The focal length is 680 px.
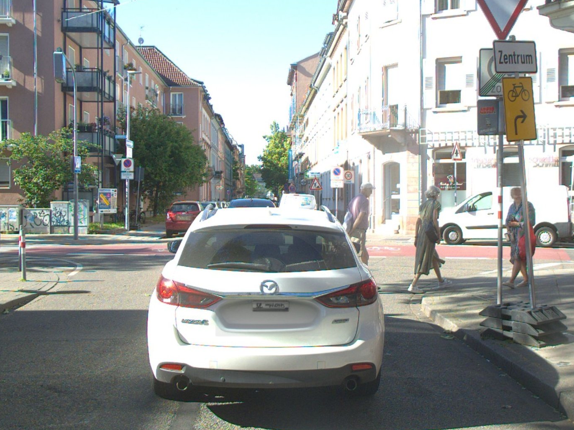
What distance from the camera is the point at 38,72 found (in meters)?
31.9

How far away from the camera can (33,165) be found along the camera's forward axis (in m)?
29.7

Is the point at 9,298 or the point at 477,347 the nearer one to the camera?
the point at 477,347

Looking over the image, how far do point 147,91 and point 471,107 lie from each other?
3683cm

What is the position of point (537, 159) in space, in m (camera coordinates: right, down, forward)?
(9.98, -2.11, 26.83)

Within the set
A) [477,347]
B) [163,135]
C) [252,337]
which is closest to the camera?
[252,337]

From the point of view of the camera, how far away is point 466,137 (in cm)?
2779

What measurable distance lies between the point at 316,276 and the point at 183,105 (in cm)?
6491

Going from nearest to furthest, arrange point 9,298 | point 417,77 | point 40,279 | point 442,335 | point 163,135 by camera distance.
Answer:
point 442,335, point 9,298, point 40,279, point 417,77, point 163,135

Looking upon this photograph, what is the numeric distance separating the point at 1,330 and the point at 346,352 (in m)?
5.36

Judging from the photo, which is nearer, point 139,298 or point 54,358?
point 54,358

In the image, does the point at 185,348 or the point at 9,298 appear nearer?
the point at 185,348

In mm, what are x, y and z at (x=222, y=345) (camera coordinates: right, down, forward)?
(-437, 843, 4591)

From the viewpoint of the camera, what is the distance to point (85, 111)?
123 ft

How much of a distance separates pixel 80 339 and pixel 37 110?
2675cm

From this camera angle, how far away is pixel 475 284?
1175 centimetres

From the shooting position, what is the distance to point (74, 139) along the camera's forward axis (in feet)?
96.4

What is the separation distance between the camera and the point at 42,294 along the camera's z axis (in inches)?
431

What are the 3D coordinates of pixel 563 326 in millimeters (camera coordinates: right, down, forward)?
(2769, 1062, 6761)

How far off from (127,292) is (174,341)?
6.74m

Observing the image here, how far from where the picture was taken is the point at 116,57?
4620cm

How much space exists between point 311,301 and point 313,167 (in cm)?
6288

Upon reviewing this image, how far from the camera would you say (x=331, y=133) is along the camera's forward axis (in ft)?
163
